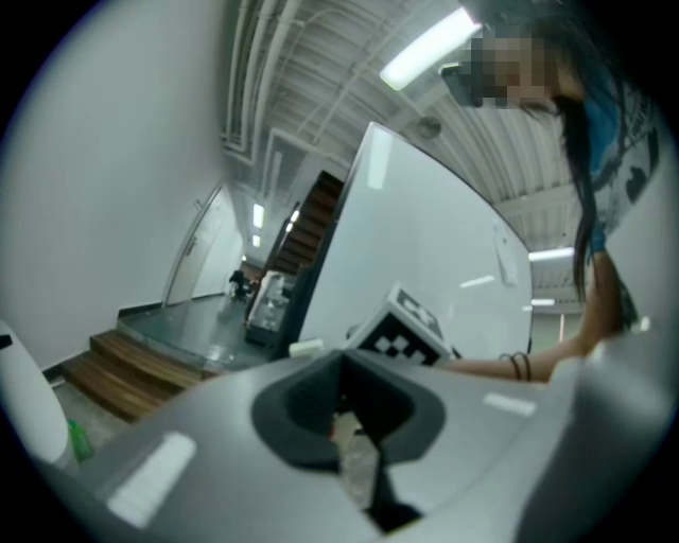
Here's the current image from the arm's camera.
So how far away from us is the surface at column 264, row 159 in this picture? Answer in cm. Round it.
178
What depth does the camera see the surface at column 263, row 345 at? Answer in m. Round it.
1.79
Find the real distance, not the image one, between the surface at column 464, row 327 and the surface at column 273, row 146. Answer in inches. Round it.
93
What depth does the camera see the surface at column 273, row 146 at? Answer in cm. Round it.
156
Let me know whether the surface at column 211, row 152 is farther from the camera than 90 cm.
yes
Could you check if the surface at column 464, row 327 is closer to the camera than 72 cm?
yes
